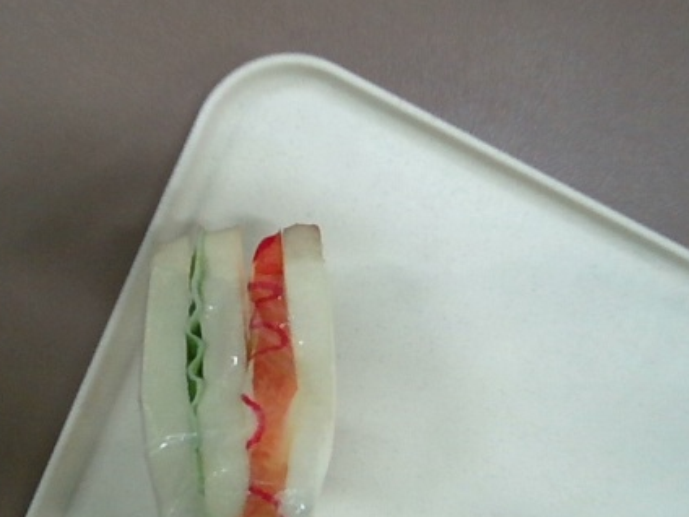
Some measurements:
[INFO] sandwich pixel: column 241, row 394
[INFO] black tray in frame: No
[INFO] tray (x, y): column 574, row 443
